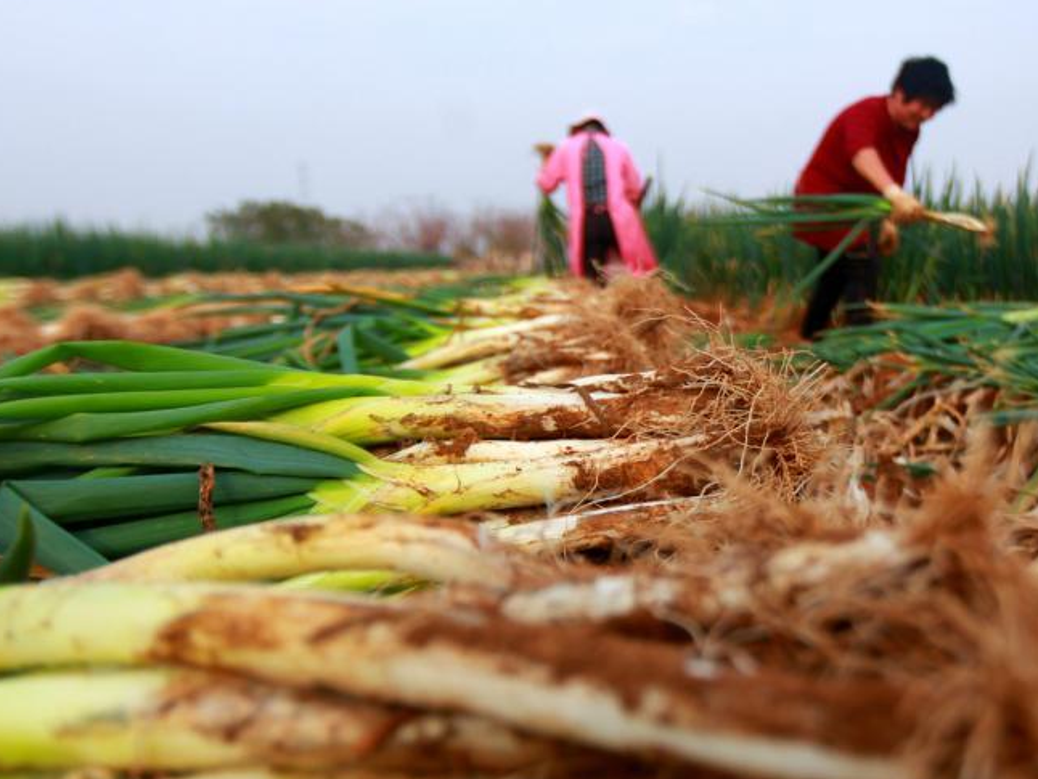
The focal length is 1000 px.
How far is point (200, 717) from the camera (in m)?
1.271
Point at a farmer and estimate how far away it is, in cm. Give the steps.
Location: (868, 167)
Edges: (810, 338), (911, 60)
Span in pixels = sqrt((911 - 810)^2 + (338 - 60)^2) = 296 px
Real span: about 129.2 cm
Depth = focal length * real span / span in pixels = 1000 * 129.2 / 296 = 436.5 cm
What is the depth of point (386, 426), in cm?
203.2
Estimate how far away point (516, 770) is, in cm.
124.8
